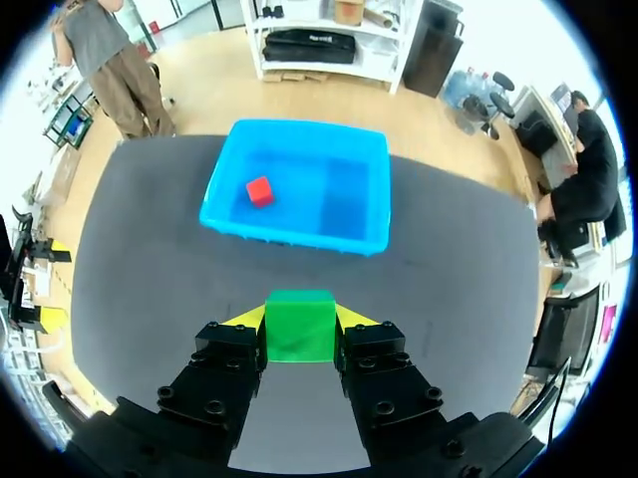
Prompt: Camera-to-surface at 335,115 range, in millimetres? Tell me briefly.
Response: About 1269 millimetres from the camera.

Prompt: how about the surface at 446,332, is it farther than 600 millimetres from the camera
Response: No.

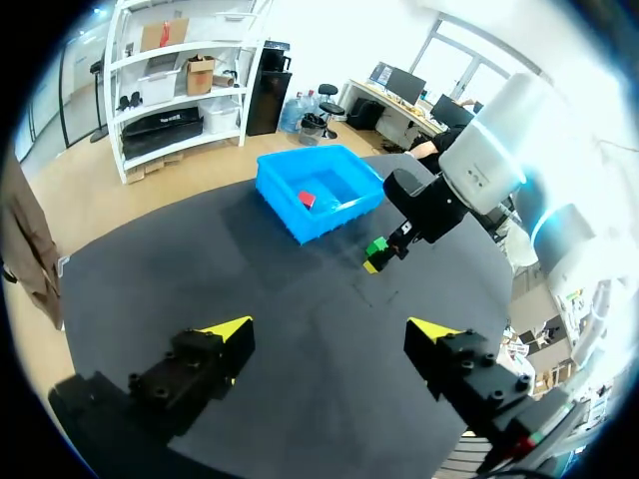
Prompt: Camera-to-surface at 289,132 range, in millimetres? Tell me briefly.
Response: About 2004 millimetres from the camera.

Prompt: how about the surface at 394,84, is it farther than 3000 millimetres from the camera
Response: No.

